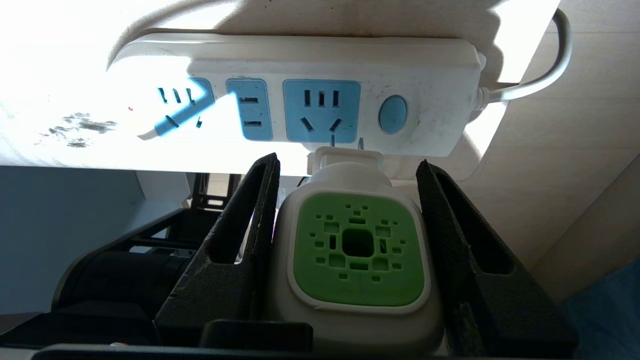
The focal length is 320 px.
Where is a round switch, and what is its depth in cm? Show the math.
Pixel: (393, 113)
Opposite edges: (378, 114), (407, 114)
Apparent span = 407 - 378 = 29 px
Physical span ≈ 1.3 cm
Distance = focal length × physical span / apparent span = 320 × 1.3 / 29 = 14.3 cm
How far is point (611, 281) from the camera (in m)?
1.132
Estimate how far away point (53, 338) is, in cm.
36.1
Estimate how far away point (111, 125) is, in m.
0.191
